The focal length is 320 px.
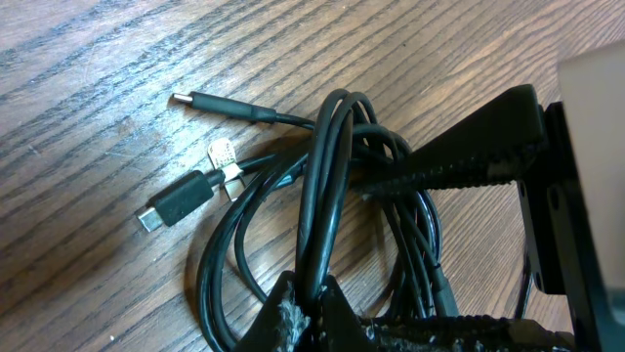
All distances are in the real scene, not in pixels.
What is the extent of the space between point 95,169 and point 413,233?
0.496 feet

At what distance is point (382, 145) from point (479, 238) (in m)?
0.131

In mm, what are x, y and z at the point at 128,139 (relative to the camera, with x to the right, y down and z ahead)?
(-67, -14, 115)

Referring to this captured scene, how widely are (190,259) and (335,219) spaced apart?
7.2 centimetres

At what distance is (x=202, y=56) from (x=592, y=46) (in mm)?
428

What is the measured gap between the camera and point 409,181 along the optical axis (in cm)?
13.7

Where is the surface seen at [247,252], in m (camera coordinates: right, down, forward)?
(-0.029, 0.033, 0.138)

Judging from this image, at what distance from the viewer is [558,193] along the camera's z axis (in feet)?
0.326

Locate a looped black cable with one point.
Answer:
(327, 176)

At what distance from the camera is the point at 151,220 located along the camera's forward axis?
118 millimetres

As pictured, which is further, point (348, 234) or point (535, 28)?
point (535, 28)

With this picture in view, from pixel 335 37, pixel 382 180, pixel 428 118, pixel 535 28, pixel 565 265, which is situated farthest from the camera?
pixel 535 28

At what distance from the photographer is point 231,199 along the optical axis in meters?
0.134

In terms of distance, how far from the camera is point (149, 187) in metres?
0.118

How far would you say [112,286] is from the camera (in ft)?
0.366

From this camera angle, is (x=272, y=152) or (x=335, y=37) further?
(x=335, y=37)

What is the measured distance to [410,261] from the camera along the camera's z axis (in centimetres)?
17.8

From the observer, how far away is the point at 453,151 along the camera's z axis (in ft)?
0.377
